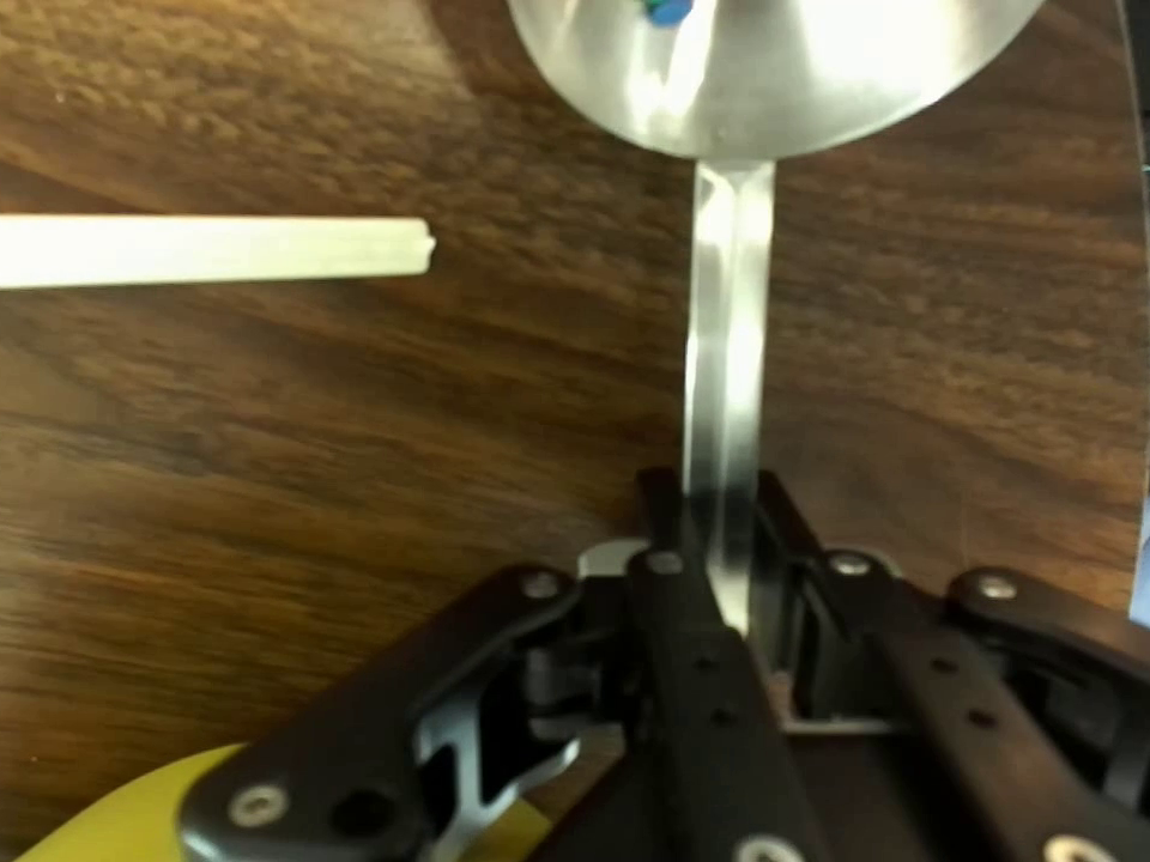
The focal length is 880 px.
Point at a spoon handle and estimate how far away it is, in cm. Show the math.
Position in the image: (732, 201)
Opposite edges: (685, 393), (761, 397)
Span in the image = √((761 - 685)² + (397 - 393)²) = 76 px
Physical span ≈ 1.3 cm
Distance from the camera = focal length · physical span / span in the image = 880 · 1.3 / 76 = 15.1 cm
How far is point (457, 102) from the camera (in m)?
0.144
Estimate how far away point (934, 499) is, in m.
0.190
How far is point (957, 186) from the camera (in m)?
0.167
